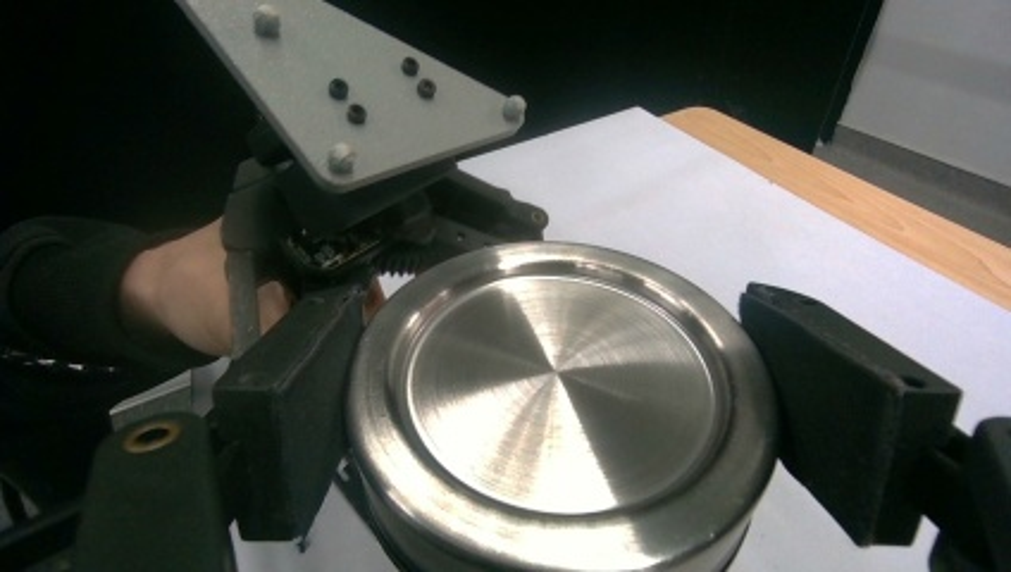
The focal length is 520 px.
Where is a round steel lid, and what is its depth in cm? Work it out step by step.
Pixel: (563, 418)
Opposite edges: (349, 406), (771, 406)
Span in the image = 771 - 349 = 422 px
Physical span ≈ 6.4 cm
Depth = focal length * physical span / span in the image = 520 * 6.4 / 422 = 7.9 cm
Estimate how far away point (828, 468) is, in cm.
7.4
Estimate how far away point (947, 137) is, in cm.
145.3
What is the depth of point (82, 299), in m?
0.220
